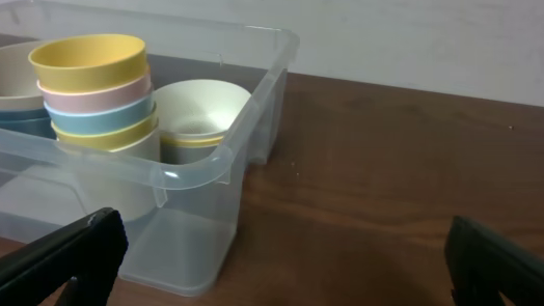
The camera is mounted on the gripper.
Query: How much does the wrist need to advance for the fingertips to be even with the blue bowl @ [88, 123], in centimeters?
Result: 13.3 cm
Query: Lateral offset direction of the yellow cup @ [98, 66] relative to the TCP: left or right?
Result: Left
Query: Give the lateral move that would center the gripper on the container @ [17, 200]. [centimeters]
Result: Left by 18.7 cm
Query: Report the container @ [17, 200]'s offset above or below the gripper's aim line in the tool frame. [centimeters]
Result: Down by 8.0 cm
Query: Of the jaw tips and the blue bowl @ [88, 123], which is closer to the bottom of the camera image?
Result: The jaw tips
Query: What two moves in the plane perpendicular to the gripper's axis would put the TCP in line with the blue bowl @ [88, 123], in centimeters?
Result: Left by 13.1 cm, then down by 2.7 cm
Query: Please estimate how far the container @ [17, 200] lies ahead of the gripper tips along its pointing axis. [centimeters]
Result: 11.7 cm
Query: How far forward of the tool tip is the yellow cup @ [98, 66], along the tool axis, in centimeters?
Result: 13.4 cm
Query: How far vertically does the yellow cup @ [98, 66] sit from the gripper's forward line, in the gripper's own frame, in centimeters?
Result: Up by 1.2 cm
